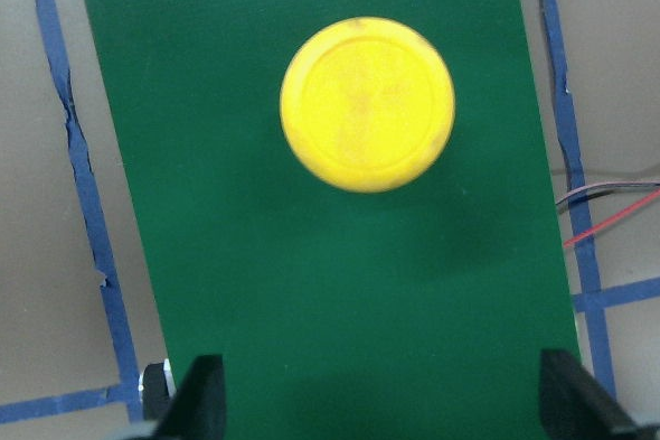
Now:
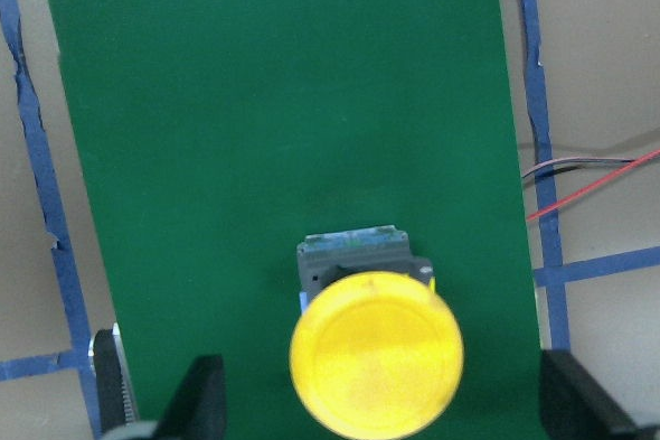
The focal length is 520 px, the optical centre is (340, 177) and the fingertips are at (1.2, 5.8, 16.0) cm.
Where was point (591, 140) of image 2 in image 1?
[624, 164]
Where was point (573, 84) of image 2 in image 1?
[602, 109]
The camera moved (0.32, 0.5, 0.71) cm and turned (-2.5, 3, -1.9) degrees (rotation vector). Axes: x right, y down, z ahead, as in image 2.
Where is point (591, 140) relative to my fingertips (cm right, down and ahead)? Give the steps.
Match in image 1: (624, 164)
Lens distortion: small
Corrected for the turn = (624, 164) rotated by (2.5, -3, 1.9) degrees = (591, 151)
Disparity in y = 151 − 140 = 11 px
Pixels from centre = 151 − 177 = -26 px
Depth = (focal length × move down − pixels from centre × move ahead) / disparity = (520 × 0.5 − (-26) × 0.71) / 11 = (260 − (-18.46)) / 11 = 278.46 / 11 = 25.3 cm
Right of the camera = (x − centre x) × depth / focal length = (591 − 340) × 25.3 / 520 = 12.2 cm
Down from the camera = (y − centre y) × depth / focal length = (140 − 177) × 25.3 / 520 = -1.8 cm
Offset = (right, down, depth) − fingertips = (12.2, -1.8, 25.3) − (1.2, 5.8, 16.0) = (11.0, -7.6, 9.3) cm
Would closing now pinch that exact spot? no
